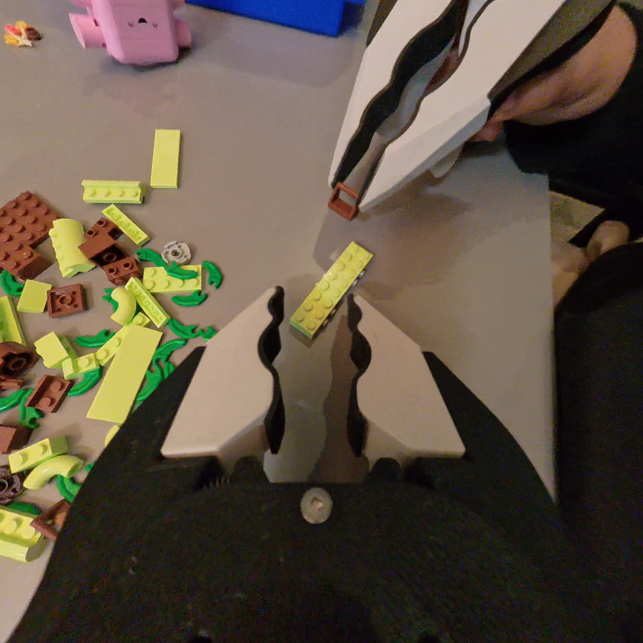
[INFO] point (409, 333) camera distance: 6.5 inches
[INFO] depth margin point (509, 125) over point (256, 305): 3.7 inches
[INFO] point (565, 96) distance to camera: 5.6 inches
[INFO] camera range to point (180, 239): 6.6 inches
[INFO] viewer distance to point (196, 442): 2.5 inches
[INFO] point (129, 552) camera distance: 1.7 inches
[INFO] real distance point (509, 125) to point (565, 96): 3.2 inches
